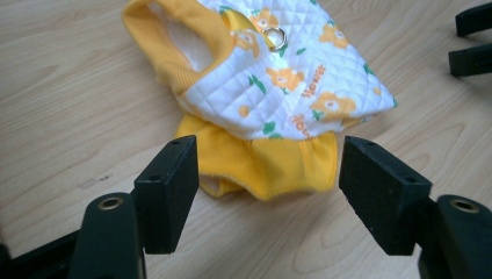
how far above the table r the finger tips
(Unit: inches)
approximately 2 in
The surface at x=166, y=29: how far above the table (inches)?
approximately 1 in
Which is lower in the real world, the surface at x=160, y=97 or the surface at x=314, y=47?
the surface at x=160, y=97
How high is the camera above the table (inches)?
approximately 6 in
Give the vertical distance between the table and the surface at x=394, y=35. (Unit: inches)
approximately 0 in
